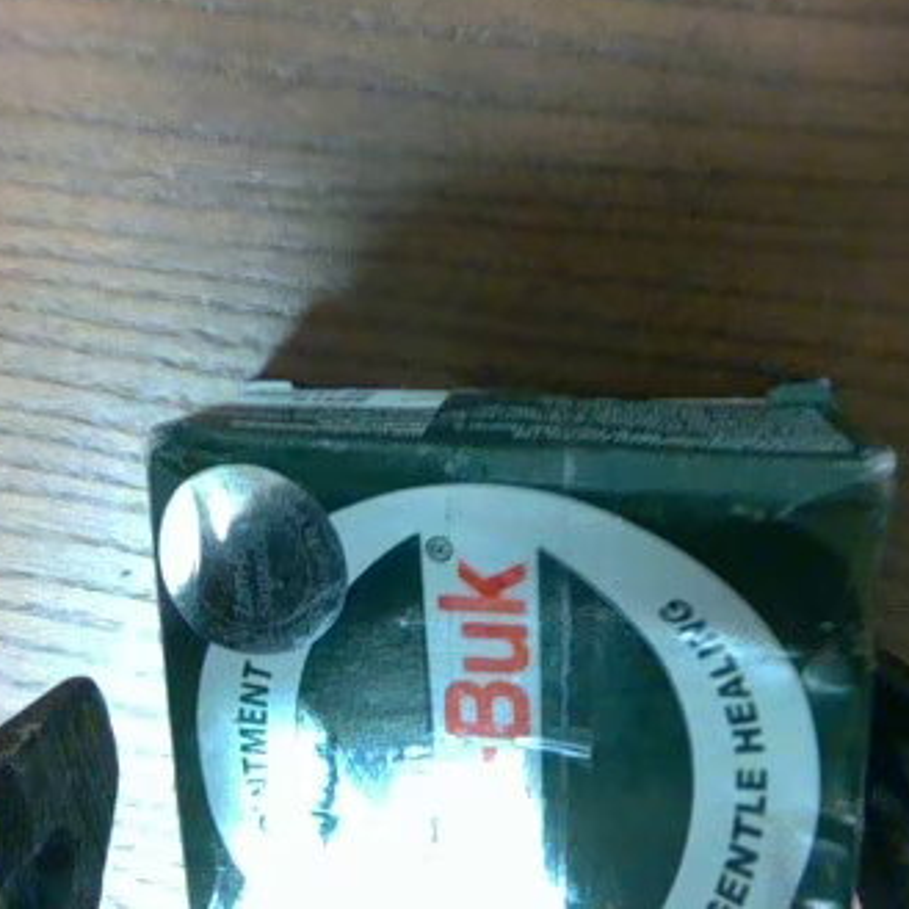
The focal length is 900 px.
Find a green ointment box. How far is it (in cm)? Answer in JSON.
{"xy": [551, 728], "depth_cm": 7.6}
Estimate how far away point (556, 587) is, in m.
0.073
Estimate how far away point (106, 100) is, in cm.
9.7
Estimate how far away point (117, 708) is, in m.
0.114
